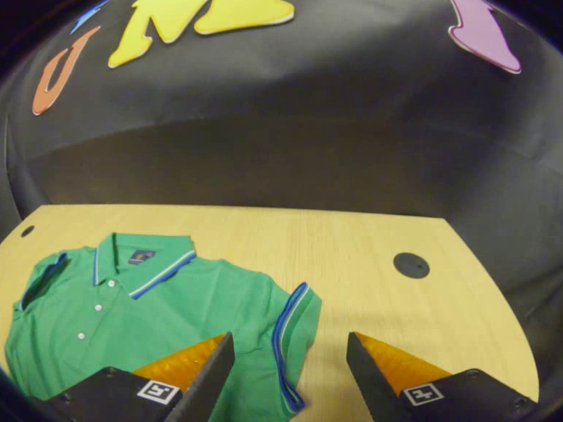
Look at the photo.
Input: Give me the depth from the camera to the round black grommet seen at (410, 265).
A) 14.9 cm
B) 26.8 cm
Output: B
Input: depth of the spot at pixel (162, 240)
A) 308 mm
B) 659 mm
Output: A
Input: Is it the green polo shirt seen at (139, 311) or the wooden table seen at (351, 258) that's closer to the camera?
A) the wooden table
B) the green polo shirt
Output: B
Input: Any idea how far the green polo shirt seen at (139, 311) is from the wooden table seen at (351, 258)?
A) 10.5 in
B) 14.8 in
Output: A
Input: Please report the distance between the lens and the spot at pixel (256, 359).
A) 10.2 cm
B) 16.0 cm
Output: B
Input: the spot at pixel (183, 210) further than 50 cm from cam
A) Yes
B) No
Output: B
